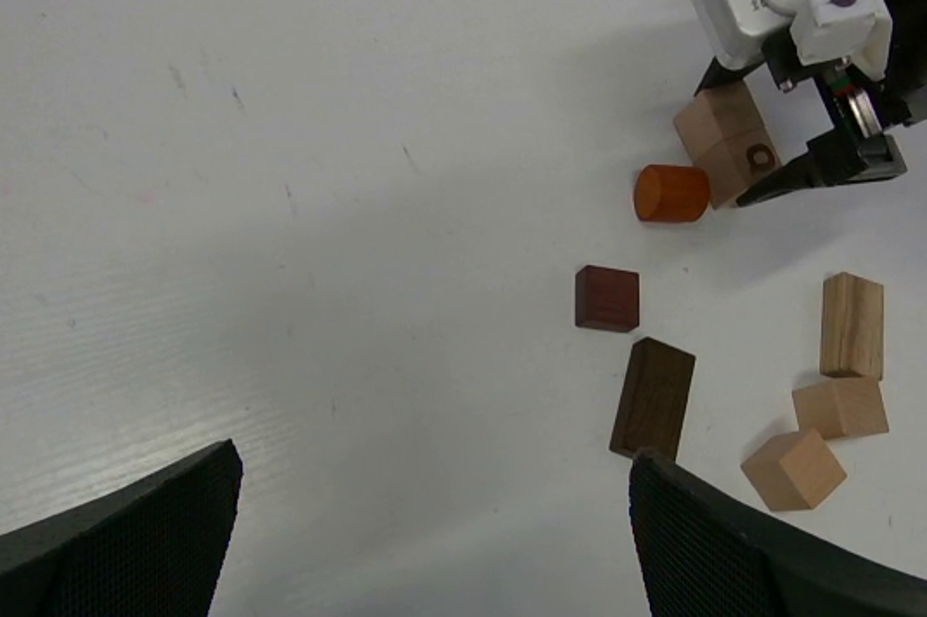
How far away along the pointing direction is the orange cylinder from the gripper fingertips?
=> 21.4 cm
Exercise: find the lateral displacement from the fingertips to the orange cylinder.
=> right by 11.4 cm
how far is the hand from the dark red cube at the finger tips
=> 21.3 cm
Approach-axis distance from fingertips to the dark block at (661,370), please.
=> 13.8 cm
